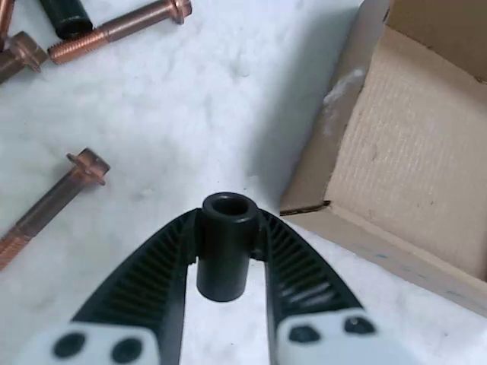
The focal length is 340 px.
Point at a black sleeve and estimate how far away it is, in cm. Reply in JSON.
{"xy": [227, 245], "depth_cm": 11.6}
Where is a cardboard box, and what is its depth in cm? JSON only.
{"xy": [411, 152], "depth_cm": 19.9}
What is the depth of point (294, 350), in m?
0.072
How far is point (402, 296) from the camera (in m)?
0.179
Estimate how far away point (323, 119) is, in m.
0.175
